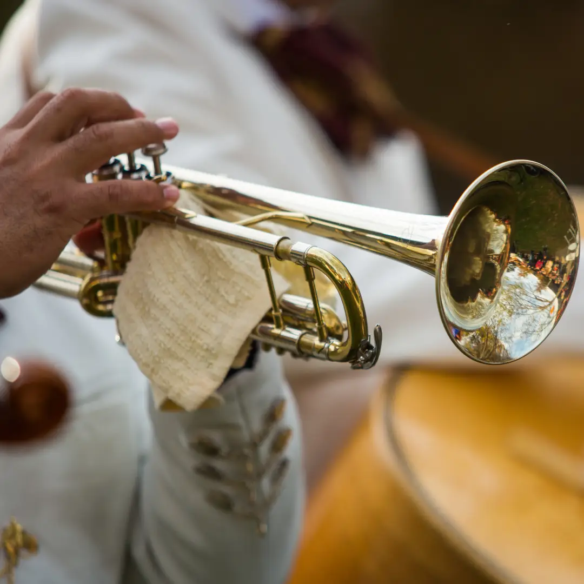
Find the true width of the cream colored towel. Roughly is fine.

Probably around 0.13 m.

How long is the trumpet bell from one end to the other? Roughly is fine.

Approximately 0.12 m.

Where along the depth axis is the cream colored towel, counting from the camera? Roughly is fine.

Its depth is about 0.64 m.

